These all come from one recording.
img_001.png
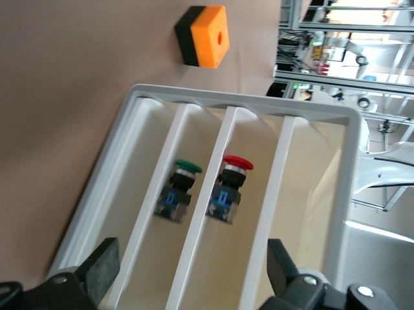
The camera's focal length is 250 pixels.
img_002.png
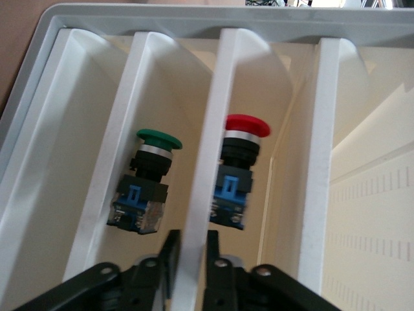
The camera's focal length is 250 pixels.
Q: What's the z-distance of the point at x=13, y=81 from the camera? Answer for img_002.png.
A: About 7.4 inches
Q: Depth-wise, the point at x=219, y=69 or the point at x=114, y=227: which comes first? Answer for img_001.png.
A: The point at x=114, y=227
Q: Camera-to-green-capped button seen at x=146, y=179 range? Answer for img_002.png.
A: About 7.5 inches
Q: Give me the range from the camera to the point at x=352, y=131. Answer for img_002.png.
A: About 10.6 inches
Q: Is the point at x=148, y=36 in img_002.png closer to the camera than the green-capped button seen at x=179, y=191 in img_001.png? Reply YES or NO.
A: YES
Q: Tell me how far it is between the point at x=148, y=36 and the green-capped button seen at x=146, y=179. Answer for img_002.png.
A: About 4.2 inches
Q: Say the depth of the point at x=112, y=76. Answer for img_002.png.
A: About 9.8 inches
